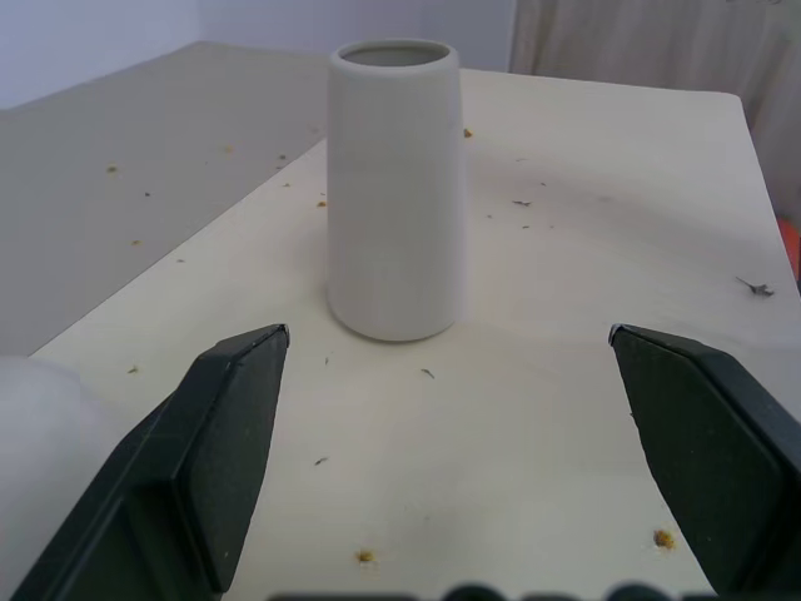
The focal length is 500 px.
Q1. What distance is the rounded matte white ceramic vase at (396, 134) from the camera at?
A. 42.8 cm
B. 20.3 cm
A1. B

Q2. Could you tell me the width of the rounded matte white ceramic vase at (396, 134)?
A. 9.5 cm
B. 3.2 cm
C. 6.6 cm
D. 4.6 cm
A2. C

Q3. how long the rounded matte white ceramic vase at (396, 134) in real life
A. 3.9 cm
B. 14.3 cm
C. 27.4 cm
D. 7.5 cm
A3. B

